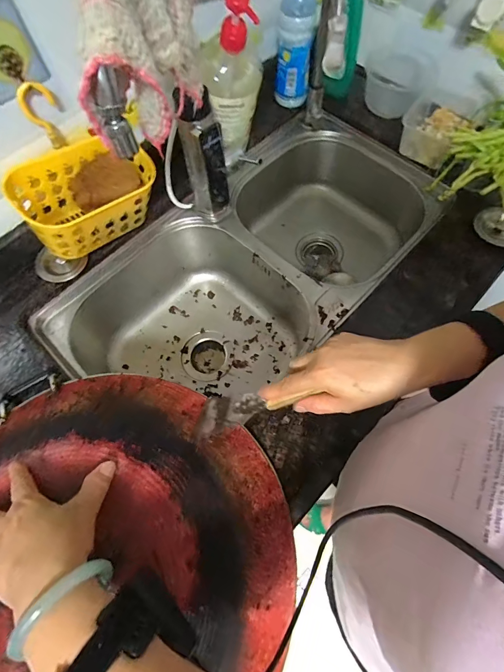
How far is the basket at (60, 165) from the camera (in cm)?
50.7
